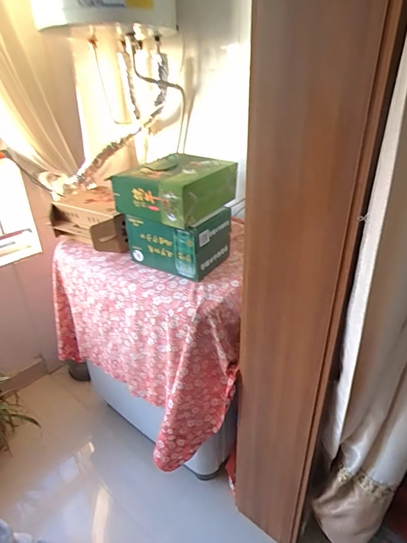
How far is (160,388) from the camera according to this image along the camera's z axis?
3.818 feet

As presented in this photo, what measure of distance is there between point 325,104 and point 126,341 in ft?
3.004

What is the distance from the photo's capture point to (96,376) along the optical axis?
1.880 m

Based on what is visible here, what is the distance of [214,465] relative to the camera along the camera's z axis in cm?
131.7

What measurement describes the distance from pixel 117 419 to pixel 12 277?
0.877 m

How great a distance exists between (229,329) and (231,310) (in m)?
0.066

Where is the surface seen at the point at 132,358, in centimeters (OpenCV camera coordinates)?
(-24.2, 29.6, 116.4)

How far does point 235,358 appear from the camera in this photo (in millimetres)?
1011

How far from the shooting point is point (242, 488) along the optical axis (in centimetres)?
121.2

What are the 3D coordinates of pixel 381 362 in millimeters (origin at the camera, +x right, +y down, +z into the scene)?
(398, 205, 769)

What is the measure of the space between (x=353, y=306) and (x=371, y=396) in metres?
0.300

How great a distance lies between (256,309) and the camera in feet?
2.788

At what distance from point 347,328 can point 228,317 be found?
366mm

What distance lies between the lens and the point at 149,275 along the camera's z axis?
1.077m

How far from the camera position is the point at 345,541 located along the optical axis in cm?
107.2

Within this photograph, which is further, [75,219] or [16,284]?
[16,284]

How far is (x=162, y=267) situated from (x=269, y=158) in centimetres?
57.0

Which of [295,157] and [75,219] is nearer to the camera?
[295,157]

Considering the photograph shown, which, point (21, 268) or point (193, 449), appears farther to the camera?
point (21, 268)

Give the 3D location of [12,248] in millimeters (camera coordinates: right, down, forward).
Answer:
(-917, -111, 1641)

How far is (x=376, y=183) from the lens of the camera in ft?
1.820

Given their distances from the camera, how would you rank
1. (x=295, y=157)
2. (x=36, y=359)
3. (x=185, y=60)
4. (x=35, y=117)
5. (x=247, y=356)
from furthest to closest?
(x=36, y=359), (x=35, y=117), (x=185, y=60), (x=247, y=356), (x=295, y=157)

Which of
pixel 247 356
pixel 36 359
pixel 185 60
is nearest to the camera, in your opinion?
pixel 247 356
